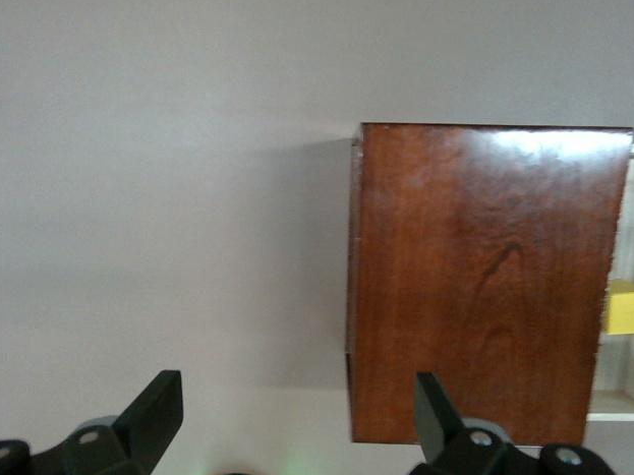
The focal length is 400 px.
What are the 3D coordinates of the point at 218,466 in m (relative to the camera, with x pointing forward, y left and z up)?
(0.691, 0.175, -0.406)

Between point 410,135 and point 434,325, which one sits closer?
point 410,135

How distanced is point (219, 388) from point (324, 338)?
20.0 centimetres

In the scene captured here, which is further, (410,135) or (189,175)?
(189,175)

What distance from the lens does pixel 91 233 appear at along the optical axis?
626 millimetres

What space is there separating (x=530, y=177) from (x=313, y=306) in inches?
14.59

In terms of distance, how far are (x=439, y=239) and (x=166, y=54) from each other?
47.0 centimetres

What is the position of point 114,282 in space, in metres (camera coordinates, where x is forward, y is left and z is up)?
(0.639, 0.328, -0.073)

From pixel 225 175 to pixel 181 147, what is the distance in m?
0.077

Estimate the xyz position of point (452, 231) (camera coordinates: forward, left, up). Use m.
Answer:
(0.390, -0.135, 0.006)

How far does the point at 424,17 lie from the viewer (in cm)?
55.2

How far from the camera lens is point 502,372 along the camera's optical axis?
41.4 cm

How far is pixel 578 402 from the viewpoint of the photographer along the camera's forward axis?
416 millimetres

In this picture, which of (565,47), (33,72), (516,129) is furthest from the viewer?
(33,72)

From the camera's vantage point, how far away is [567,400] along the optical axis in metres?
0.416

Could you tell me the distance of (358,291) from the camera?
1.331ft

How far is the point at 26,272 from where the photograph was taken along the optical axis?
0.642 m

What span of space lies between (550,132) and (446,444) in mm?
357

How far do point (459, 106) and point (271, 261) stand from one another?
0.364 metres

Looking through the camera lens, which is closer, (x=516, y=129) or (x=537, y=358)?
(x=516, y=129)

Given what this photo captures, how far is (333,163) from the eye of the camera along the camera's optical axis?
0.591 m

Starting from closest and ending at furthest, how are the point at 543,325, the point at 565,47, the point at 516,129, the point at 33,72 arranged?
the point at 516,129
the point at 543,325
the point at 565,47
the point at 33,72

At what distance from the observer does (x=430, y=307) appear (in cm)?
40.5
